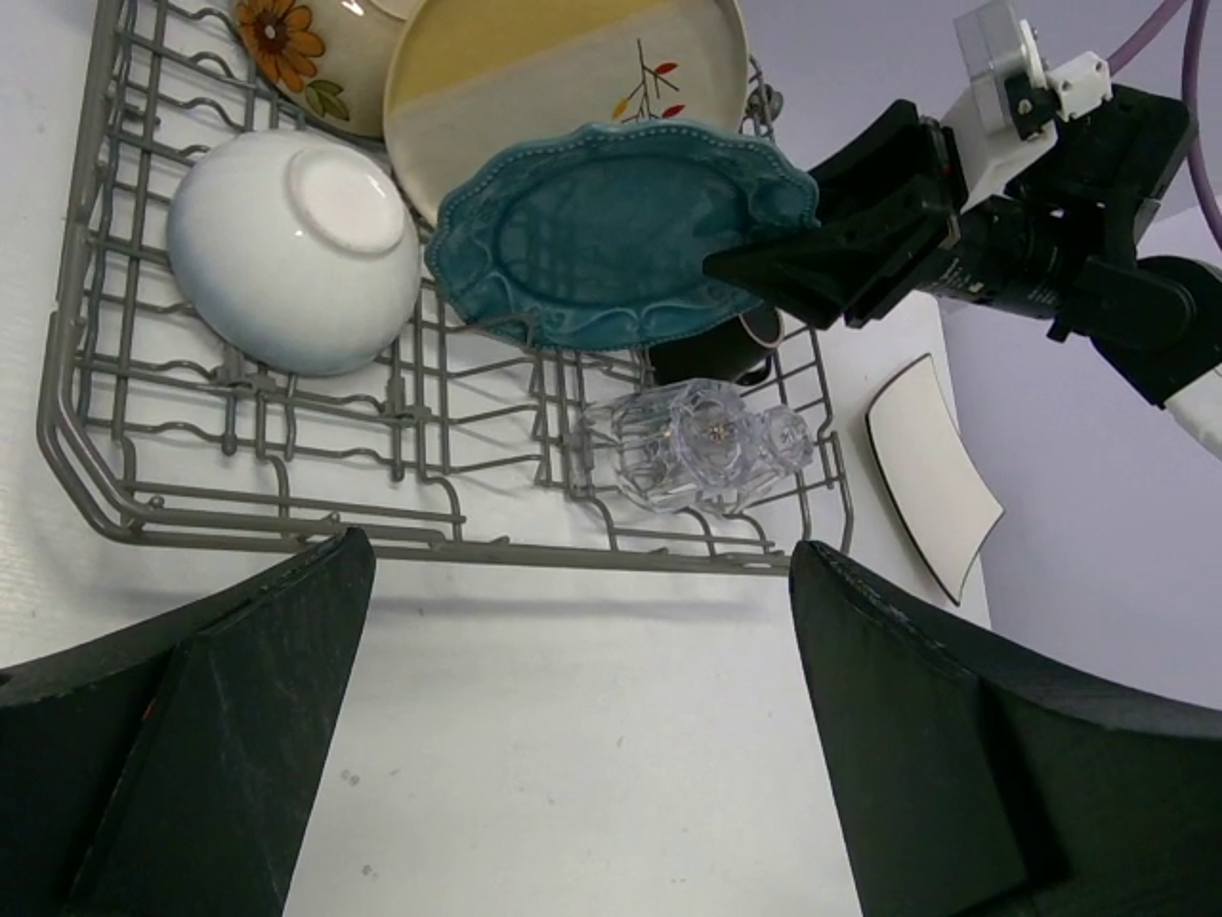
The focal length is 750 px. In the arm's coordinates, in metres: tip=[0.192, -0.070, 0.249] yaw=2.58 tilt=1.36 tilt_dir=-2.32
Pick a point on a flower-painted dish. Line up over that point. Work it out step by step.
Flower-painted dish: pixel (306, 39)
Going straight down, the gripper lands at: (218, 668)
Gap right in the picture: about -0.036 m, after correcting for the viewing angle (in raw pixels, the point is right of the landing spot)
Gap up in the picture: about 0.313 m
Picture right, in the arm's axes = (cos(yaw), sin(yaw)) = (cos(2.58), sin(2.58)) = (-0.846, 0.533)
Picture up, in the arm's axes = (-sin(yaw), cos(yaw)) = (-0.533, -0.846)
Move = gap right * picture right + gap up * picture up = -0.036 * (-0.846, 0.533) + 0.313 * (-0.533, -0.846) = (-0.136, -0.284) m
New position = tip + move = (0.192, -0.070) + (-0.136, -0.284) = (0.056, -0.354) m
Length of the move = sqrt((-0.136)^2 + (-0.284)^2) = 0.315 m
Lined up before the move (within 0.02 m)? 0.315 >= 0.02, so no
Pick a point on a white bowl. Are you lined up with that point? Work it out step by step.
White bowl: pixel (291, 249)
Going straight down, the gripper lands at: (218, 668)
Gap right in the picture: about -0.026 m, after correcting for the viewing angle (in raw pixels, the point is right of the landing spot)
Gap up in the picture: about 0.165 m
Picture right, in the arm's axes = (cos(yaw), sin(yaw)) = (cos(2.58), sin(2.58)) = (-0.846, 0.533)
Picture up, in the arm's axes = (-sin(yaw), cos(yaw)) = (-0.533, -0.846)
Move = gap right * picture right + gap up * picture up = -0.026 * (-0.846, 0.533) + 0.165 * (-0.533, -0.846) = (-0.066, -0.153) m
New position = tip + move = (0.192, -0.070) + (-0.066, -0.153) = (0.126, -0.223) m
Length of the move = sqrt((-0.066)^2 + (-0.153)^2) = 0.167 m
Lined up (within 0.02 m)? 0.167 >= 0.02, so no
